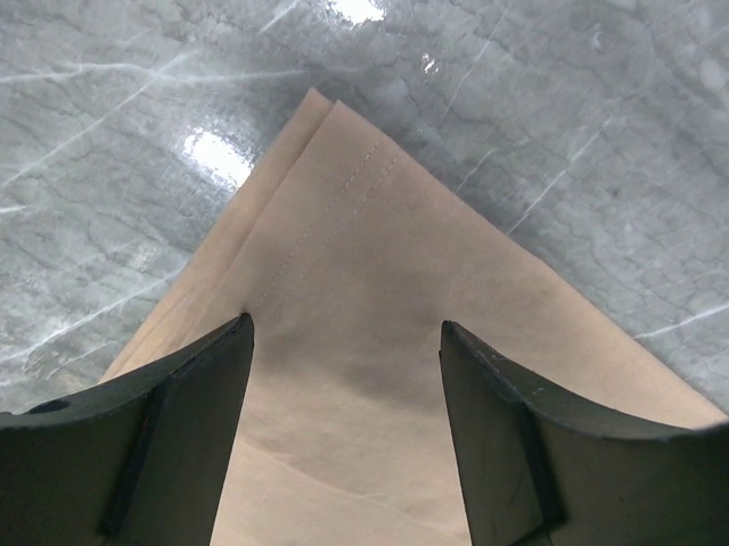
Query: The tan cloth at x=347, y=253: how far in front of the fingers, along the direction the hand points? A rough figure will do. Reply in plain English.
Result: The approach depth from the fingertips to the tan cloth is about 2 centimetres.
